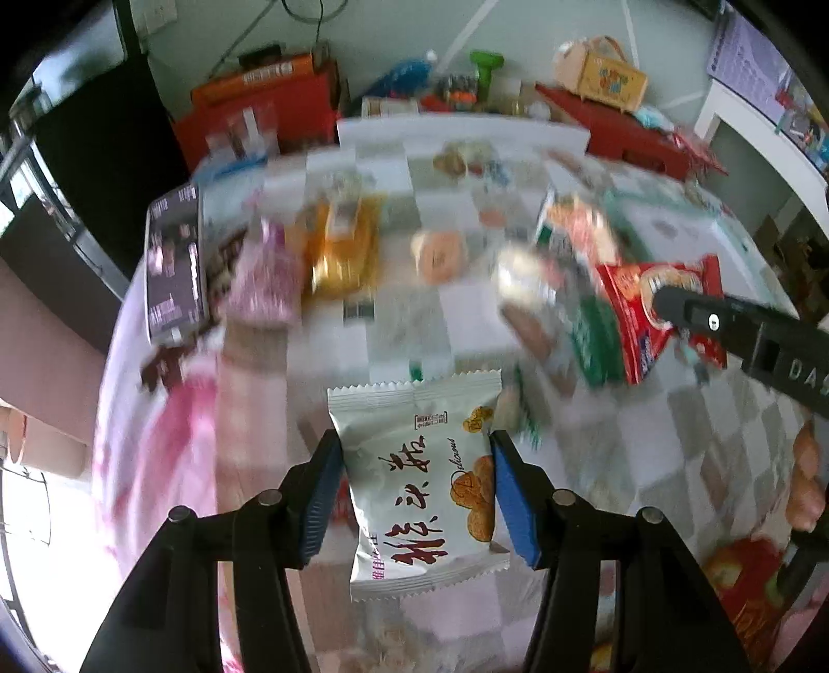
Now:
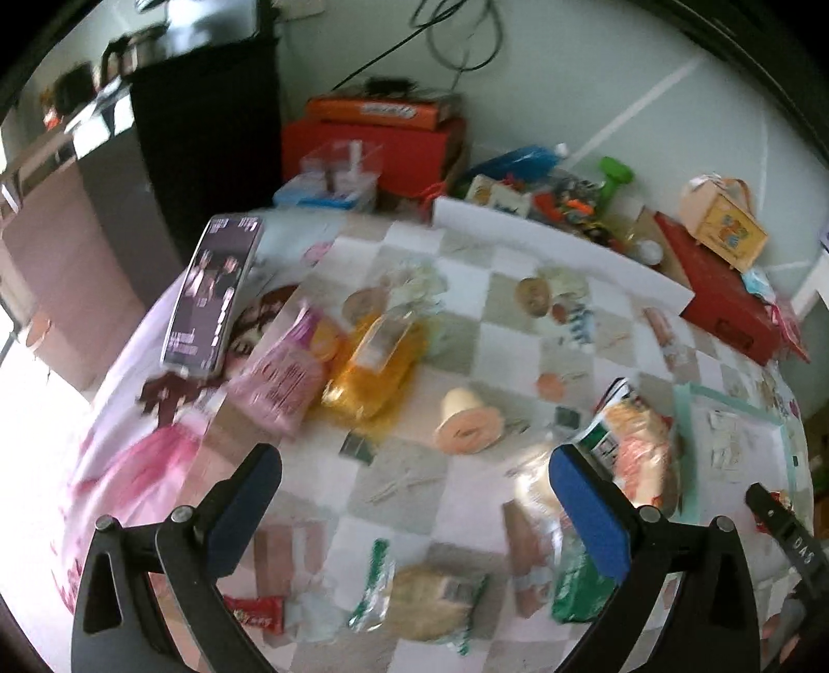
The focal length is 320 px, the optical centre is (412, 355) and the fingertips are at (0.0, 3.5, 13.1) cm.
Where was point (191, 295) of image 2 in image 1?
[158, 273]
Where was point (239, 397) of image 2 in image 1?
[239, 309]
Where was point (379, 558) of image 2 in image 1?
[419, 378]
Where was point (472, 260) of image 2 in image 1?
[388, 155]
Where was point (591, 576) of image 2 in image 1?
[601, 338]
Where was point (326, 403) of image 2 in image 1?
[316, 281]
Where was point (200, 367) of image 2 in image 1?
[189, 320]
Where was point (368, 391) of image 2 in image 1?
[348, 255]
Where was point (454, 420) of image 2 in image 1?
[425, 250]
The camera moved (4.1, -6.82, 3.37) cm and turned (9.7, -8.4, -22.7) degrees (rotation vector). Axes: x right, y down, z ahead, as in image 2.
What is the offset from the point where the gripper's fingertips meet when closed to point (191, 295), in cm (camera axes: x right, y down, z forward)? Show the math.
In image 1: (158, 273)
Lens distortion: too large to triangulate
Estimated depth ~ 25.1 cm
Right of the camera ~ -21.4 cm
Down from the camera ~ -5.8 cm
From the fingertips = (right, down, depth) - fingertips = (-21.4, -5.8, 25.1) - (0.0, 3.5, 13.1) = (-21.4, -9.3, 12.0) cm
If I closed now, would that point be between the fingertips? no
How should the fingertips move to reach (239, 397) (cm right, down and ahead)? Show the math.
In image 1: (239, 309)
Lens distortion: too large to triangulate
Estimated depth ~ 19.8 cm
Right of the camera ~ -12.1 cm
Down from the camera ~ 2.9 cm
From the fingertips = (right, down, depth) - fingertips = (-12.1, 2.9, 19.8) - (0.0, 3.5, 13.1) = (-12.1, -0.6, 6.7) cm
If I closed now, would that point be between the fingertips? no
